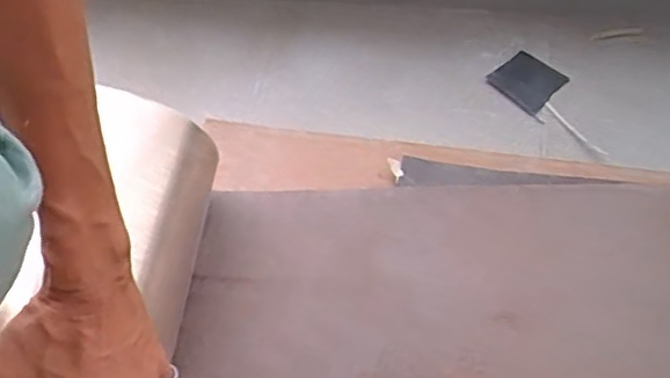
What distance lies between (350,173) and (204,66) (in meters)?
0.227

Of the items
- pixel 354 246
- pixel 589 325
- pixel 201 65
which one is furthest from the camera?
pixel 201 65

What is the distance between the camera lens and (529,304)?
54.2cm

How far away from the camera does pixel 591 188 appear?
0.604m

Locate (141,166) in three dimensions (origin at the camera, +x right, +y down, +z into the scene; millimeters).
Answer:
(-147, -17, 516)

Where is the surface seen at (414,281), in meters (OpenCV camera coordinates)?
(0.067, 0.077, 0.569)

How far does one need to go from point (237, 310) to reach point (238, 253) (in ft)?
0.182

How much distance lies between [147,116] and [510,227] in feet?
1.034

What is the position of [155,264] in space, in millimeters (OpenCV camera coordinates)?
(-134, 57, 506)

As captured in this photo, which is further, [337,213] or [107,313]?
[337,213]

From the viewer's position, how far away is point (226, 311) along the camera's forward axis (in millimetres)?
580

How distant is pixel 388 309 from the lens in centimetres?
56.0

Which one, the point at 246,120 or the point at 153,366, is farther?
the point at 246,120

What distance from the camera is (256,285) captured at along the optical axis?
0.589 m

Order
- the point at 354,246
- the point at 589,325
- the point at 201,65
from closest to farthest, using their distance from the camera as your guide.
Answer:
1. the point at 589,325
2. the point at 354,246
3. the point at 201,65

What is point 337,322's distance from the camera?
56.2cm

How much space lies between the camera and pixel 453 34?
77.7 centimetres

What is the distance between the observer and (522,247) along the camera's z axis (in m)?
0.568

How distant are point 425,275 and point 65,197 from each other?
0.996 feet

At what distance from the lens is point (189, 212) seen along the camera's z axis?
21.64 inches

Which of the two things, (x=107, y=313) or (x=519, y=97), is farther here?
(x=519, y=97)

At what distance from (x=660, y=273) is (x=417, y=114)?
0.278 meters

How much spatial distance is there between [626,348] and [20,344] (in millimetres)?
425
